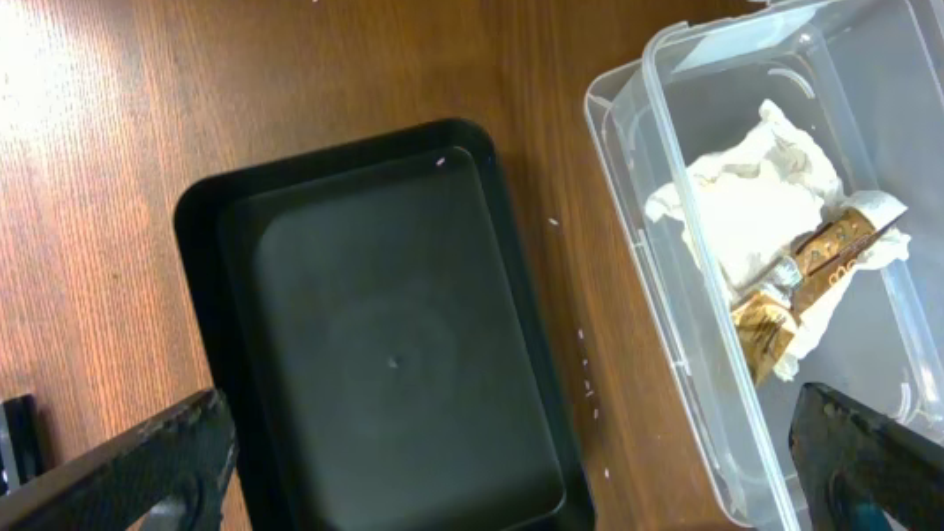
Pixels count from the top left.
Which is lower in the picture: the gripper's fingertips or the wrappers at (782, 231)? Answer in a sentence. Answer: In the picture, the gripper's fingertips appear lower than the wrappers at (782, 231).
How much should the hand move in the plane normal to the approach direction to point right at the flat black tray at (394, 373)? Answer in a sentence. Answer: In the gripper's own frame, pointing the fingers straight at the flat black tray at (394, 373) calls for a shift of 80mm left and 178mm down.
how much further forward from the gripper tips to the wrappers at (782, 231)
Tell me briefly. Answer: Roughly 261mm ahead of the tips.
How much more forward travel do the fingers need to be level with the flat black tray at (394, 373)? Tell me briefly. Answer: 212mm ahead.
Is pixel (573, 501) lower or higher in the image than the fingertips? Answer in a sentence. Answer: Pixel (573, 501) is lower in the image.
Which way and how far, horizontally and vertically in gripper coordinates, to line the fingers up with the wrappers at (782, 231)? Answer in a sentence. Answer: The in-plane displacement from the gripper axis to the wrappers at (782, 231) amounts to 172mm right and 103mm down.
